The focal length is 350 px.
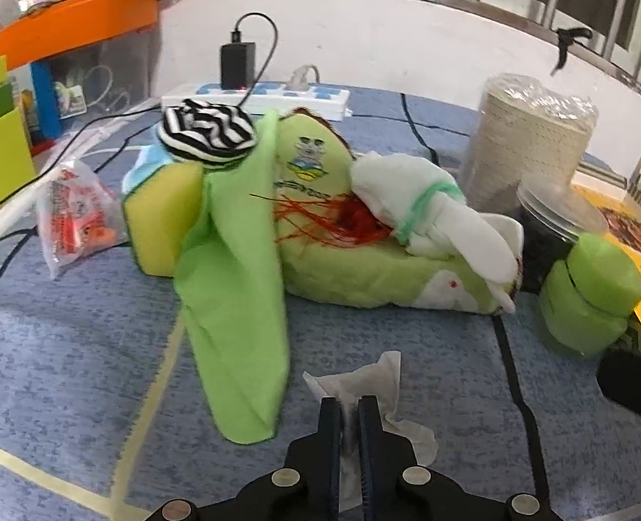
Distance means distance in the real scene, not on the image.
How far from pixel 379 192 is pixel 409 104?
38.0 centimetres

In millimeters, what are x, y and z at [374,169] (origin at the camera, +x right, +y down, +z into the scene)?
(30, -54, 199)

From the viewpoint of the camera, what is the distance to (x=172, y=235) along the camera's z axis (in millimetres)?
176

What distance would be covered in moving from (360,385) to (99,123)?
519 millimetres

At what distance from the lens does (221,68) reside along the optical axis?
0.411m

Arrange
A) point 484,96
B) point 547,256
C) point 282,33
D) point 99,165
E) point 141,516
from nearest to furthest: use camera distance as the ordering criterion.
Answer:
point 141,516 < point 547,256 < point 484,96 < point 99,165 < point 282,33

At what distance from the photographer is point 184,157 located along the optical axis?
0.203 m

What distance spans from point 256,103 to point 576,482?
18.93 inches

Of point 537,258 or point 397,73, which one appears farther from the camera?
point 397,73

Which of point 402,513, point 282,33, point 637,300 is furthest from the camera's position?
point 282,33

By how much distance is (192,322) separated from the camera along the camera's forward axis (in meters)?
0.165

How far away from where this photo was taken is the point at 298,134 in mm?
218

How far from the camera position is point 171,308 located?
171 mm

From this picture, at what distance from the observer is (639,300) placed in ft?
0.422

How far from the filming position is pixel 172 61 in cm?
53.1

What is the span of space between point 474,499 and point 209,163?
0.698 ft

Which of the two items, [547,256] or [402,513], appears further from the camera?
[547,256]

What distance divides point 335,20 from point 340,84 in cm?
11.7

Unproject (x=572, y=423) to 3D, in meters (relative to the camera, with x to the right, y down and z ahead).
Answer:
(0.126, 0.076, 0.128)

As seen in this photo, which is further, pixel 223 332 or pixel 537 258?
pixel 537 258

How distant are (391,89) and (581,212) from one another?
444 millimetres

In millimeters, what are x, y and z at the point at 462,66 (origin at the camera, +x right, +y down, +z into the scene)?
(229, -338, 497)

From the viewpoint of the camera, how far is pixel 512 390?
0.473 ft
